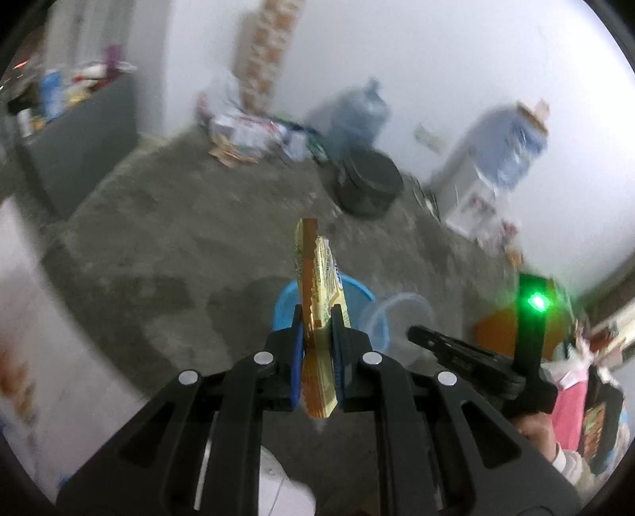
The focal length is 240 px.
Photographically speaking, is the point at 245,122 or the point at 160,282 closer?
the point at 160,282

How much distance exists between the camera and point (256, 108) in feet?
3.89

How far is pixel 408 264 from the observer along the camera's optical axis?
0.97 m

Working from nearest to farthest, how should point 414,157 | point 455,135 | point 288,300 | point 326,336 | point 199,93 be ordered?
point 326,336 < point 288,300 < point 199,93 < point 455,135 < point 414,157

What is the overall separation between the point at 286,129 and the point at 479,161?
102.2cm

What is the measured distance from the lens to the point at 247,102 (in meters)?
1.13

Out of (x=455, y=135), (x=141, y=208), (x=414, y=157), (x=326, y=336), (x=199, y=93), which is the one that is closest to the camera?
(x=326, y=336)

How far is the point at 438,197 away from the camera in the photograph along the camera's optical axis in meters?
1.31

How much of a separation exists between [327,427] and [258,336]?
1.081 ft

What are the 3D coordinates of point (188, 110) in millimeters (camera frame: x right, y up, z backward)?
(-686, 739, -978)

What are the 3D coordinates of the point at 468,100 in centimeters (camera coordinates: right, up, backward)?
(76.2, 77.6, -88.9)

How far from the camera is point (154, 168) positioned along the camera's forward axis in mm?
841

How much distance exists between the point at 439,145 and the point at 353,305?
1095mm

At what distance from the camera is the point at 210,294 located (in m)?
0.66

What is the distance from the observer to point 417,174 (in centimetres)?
134.0

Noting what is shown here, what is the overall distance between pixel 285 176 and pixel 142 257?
67.5 cm

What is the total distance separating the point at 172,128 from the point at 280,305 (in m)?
1.10

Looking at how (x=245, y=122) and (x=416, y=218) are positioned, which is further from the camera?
(x=416, y=218)

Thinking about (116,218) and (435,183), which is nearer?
(116,218)

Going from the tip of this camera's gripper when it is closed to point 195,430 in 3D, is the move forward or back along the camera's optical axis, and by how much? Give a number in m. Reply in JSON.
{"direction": "back", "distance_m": 0.085}

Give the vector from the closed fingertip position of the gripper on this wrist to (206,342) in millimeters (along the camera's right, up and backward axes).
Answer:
(-310, -212, -453)

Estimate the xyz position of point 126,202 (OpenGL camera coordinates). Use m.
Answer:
(-0.751, 0.193, -0.715)

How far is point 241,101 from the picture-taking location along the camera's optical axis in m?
1.12

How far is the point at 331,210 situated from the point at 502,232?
1168mm

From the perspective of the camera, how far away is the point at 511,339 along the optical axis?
2.121ft

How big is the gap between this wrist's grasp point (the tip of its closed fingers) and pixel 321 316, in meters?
0.03

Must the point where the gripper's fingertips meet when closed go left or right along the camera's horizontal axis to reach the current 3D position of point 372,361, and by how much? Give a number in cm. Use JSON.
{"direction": "right", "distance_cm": 1.7}
